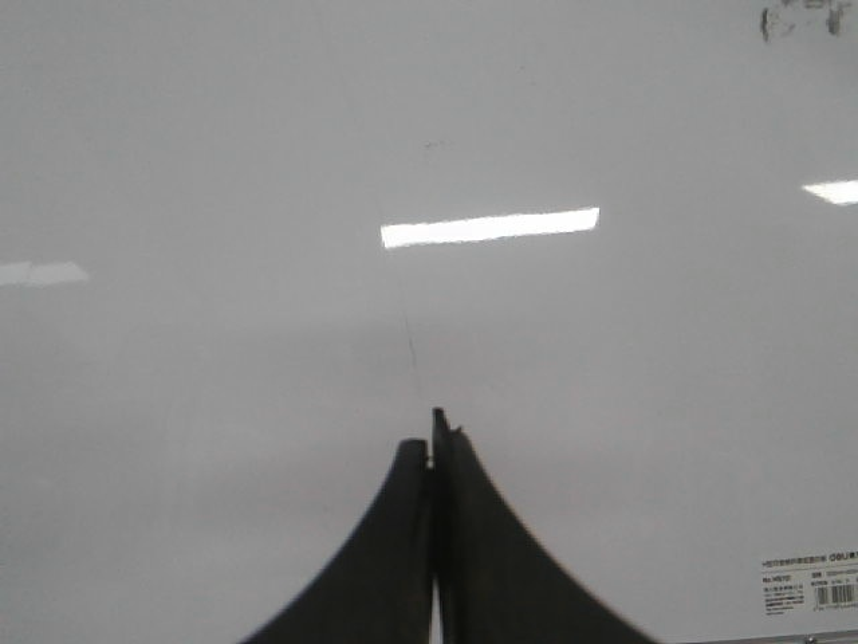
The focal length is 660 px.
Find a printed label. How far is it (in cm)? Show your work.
Position in the image: (805, 585)
Endpoints: (808, 557), (813, 610)
Size in the image = √((813 − 808)² + (610 − 557)²) = 53 px
Real size ≈ 2.7 cm
Distance = focal length × real size ÷ size in the image = 660 × 2.7 ÷ 53 = 33.6 cm
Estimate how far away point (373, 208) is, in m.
0.31
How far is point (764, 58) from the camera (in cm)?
30.6
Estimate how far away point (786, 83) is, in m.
0.31
